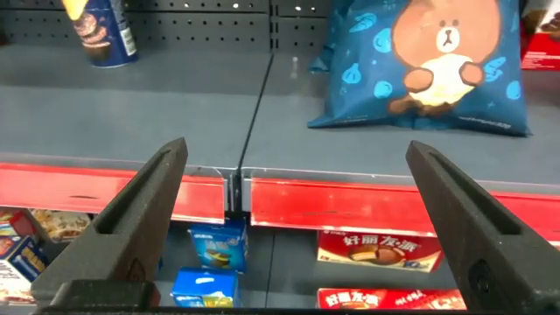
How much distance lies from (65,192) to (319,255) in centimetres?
49.8

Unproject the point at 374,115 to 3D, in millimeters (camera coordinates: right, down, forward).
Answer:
(91, -41, 276)

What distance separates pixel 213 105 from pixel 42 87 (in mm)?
226

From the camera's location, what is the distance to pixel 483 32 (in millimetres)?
238

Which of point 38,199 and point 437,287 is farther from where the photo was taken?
point 437,287

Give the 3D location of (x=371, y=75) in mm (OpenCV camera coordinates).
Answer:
(83, -74, 258)

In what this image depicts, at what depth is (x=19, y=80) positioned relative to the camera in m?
0.366

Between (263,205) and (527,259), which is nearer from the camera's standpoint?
(527,259)

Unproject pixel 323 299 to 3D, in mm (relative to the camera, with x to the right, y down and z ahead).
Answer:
(70, 233, 463)

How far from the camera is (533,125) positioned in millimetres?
295

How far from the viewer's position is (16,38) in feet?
1.552

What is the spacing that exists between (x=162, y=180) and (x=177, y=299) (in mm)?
446

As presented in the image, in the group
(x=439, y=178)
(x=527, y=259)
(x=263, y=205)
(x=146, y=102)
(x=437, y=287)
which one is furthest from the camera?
(x=437, y=287)

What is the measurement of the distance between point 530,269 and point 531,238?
0.012 metres

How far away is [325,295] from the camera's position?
0.468 m

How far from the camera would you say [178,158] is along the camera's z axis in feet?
0.366

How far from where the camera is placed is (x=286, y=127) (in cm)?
29.1

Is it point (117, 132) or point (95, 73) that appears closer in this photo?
point (117, 132)

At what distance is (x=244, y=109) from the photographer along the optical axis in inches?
12.58

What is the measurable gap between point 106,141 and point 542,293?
1.018 ft

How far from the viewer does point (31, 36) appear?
468 millimetres

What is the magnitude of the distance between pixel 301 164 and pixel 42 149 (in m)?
0.239

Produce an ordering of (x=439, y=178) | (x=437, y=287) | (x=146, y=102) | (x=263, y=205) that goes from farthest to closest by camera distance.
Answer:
(x=437, y=287) > (x=146, y=102) > (x=263, y=205) > (x=439, y=178)
